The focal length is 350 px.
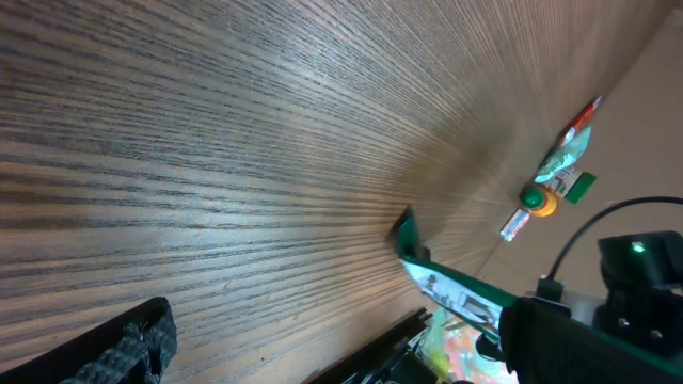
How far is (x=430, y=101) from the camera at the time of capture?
196mm

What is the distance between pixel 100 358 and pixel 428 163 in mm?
213

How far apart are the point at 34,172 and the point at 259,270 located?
104mm

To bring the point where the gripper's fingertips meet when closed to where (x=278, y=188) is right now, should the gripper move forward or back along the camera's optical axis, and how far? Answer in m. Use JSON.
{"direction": "forward", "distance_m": 0.049}

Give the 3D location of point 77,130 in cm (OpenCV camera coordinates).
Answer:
(-6.3, -1.5, 8.1)

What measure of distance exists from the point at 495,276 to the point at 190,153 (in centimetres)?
91.3

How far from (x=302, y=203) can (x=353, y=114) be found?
0.154 feet

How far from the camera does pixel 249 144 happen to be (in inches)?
4.75

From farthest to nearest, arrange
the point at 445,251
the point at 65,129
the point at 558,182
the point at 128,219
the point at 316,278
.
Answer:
the point at 558,182
the point at 445,251
the point at 316,278
the point at 128,219
the point at 65,129

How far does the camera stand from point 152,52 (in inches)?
3.28

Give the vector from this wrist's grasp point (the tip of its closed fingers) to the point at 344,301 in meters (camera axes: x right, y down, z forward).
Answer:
(0.002, 0.055, 0.187)

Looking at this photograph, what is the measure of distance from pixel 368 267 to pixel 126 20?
23.4cm

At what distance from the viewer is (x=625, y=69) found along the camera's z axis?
70.8cm

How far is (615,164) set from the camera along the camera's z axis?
0.757m

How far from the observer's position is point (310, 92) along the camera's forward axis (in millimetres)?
127

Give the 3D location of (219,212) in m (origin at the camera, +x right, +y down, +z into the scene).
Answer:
(-0.046, 0.007, 0.128)

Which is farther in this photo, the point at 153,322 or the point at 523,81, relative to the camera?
the point at 523,81

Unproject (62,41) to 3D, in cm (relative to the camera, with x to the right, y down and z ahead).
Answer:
(-5.8, -3.1, 7.0)

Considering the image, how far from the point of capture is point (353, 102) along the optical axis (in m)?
0.148

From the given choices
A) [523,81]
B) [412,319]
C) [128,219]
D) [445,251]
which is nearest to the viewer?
[128,219]

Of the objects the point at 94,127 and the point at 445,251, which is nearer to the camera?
the point at 94,127

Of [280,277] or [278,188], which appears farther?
[280,277]

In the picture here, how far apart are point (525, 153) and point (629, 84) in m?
0.524

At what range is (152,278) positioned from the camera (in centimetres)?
12.3

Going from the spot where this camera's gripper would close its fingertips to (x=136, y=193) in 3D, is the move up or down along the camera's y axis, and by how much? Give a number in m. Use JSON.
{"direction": "up", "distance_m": 0.033}

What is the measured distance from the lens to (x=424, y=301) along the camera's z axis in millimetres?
546

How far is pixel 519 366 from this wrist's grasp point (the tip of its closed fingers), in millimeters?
49
